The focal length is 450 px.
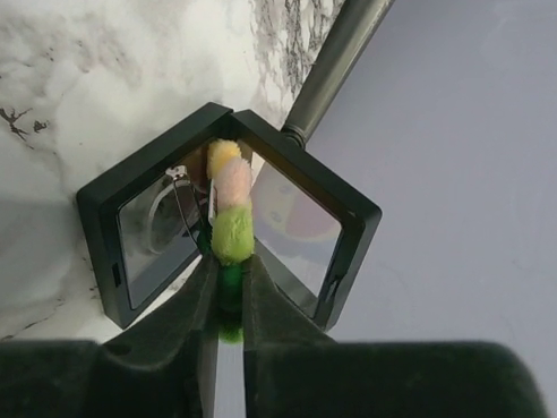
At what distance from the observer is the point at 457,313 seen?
277mm

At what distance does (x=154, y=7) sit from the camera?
12.3 cm

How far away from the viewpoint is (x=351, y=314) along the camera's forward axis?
293 millimetres

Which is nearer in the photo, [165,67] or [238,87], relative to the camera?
[165,67]

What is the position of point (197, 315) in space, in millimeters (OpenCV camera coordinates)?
(-17, 22, 91)

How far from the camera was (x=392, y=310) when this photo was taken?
11.31 inches

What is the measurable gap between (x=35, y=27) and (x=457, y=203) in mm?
252

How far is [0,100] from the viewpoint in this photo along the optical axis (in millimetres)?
94

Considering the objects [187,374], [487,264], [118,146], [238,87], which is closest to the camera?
[187,374]

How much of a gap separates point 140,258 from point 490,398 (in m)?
0.16

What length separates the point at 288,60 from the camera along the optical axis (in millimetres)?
219

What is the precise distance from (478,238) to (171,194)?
0.20 metres

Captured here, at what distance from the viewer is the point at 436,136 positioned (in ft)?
0.94

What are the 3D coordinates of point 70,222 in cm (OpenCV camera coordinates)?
(-6.3, 0.4, 13.2)

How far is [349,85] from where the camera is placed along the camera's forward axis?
0.30 meters

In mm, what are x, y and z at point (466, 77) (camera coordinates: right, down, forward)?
(119, -83, 284)

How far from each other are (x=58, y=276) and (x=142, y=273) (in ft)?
0.14

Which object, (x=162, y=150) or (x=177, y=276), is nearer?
(x=162, y=150)

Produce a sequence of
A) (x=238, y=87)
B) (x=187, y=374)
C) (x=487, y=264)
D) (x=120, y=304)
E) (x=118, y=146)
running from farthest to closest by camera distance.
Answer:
(x=487, y=264)
(x=238, y=87)
(x=120, y=304)
(x=118, y=146)
(x=187, y=374)

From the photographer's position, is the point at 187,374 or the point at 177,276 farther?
the point at 177,276

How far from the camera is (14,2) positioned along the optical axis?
0.09m

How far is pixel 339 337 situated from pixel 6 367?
0.914 ft

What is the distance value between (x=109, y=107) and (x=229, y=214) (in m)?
0.05
